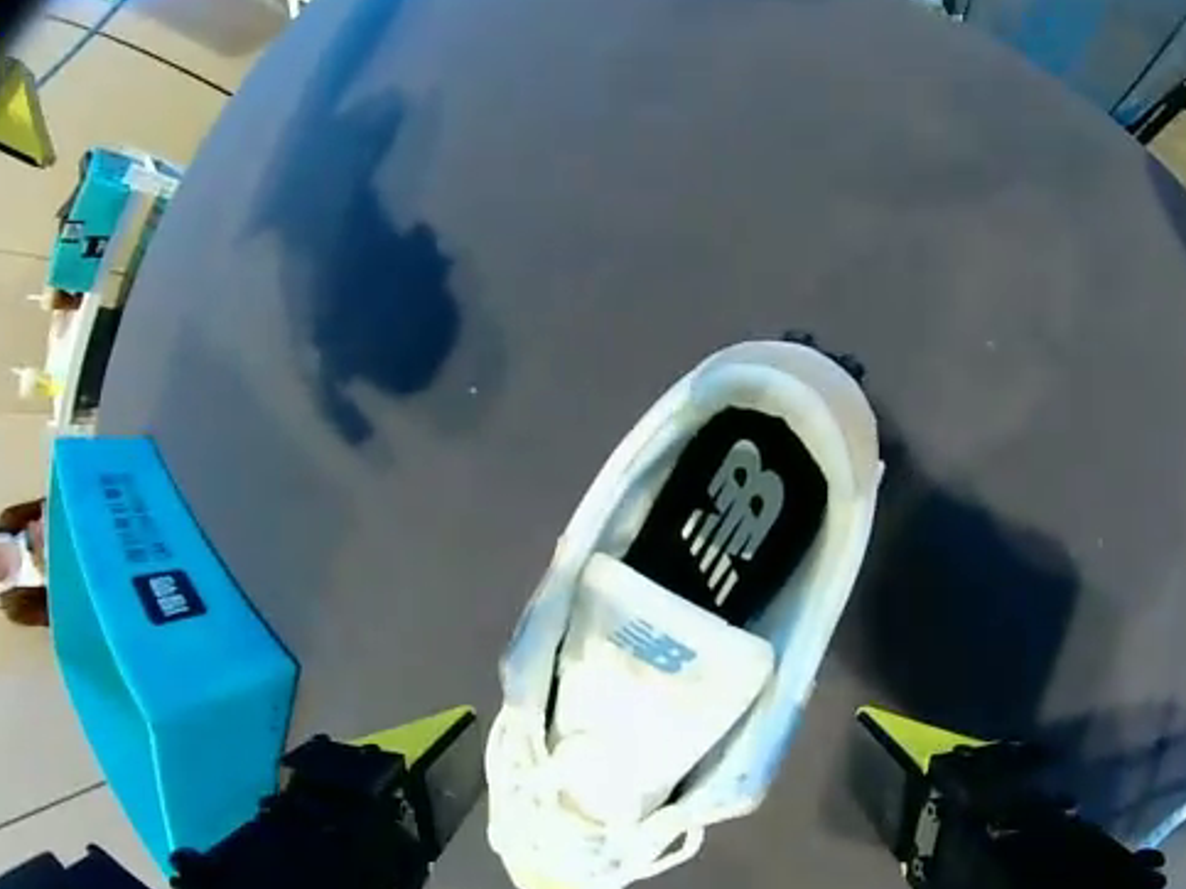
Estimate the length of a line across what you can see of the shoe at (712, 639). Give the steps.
Real size ≈ 8.9 cm
Edge pixels: (549, 569), (813, 682)
Size in pixels = sqrt((813 - 549)^2 + (682 - 569)^2) = 287 px
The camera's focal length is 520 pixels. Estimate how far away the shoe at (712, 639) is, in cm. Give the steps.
Depth = focal length * real size / size in pixels = 520 * 8.9 / 287 = 16.1 cm
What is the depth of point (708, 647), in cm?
14.8
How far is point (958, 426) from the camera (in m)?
0.214
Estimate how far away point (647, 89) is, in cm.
22.9
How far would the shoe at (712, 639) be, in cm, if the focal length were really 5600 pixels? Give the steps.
Depth = focal length * real size / size in pixels = 5600 * 8.9 / 287 = 173.7 cm
